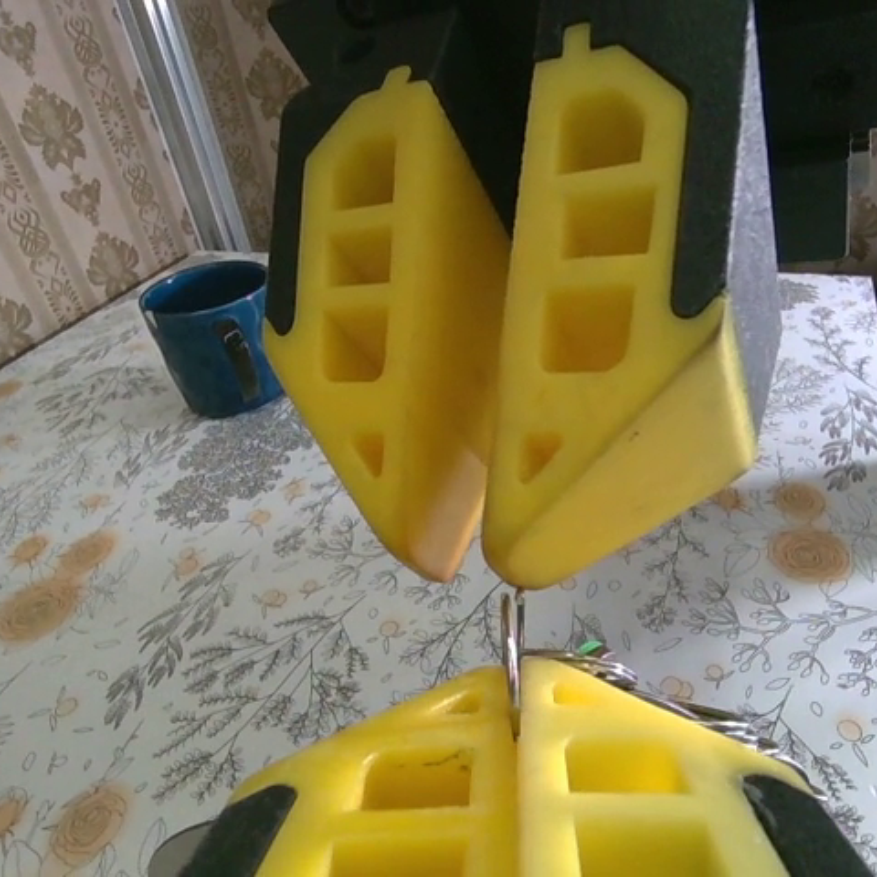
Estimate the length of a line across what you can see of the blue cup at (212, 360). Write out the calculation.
True size ~ 11.4 cm
Endpoints: (199, 266), (220, 416)
Size in pixels = sqrt((220 - 199)**2 + (416 - 266)**2) = 151 px
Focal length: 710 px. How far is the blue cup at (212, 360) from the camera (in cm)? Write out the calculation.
Depth = focal length * true size / size in pixels = 710 * 11.4 / 151 = 53.6 cm
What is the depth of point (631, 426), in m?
0.076
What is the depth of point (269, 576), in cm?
37.7
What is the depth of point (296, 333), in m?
0.097
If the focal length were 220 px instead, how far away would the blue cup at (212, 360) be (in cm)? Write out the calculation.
Depth = focal length * true size / size in pixels = 220 * 11.4 / 151 = 16.6 cm
